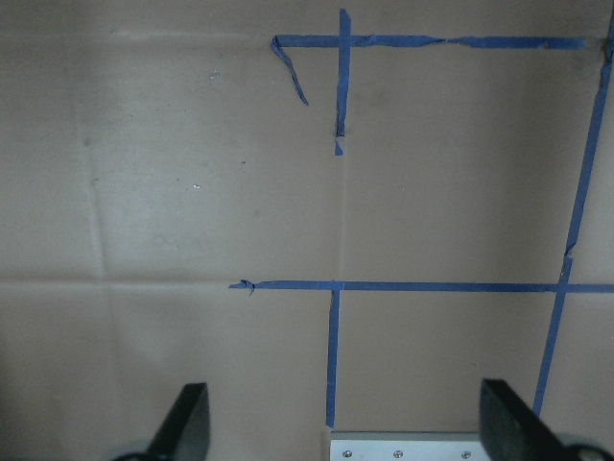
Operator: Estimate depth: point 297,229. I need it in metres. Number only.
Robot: 0.455
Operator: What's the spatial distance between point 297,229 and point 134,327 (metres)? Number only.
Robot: 0.214
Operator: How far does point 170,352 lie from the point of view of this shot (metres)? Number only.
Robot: 0.503
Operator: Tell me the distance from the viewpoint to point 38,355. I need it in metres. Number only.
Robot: 0.506
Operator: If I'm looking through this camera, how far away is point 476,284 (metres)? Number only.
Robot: 0.472
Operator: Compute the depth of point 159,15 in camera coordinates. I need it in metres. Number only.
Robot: 0.393
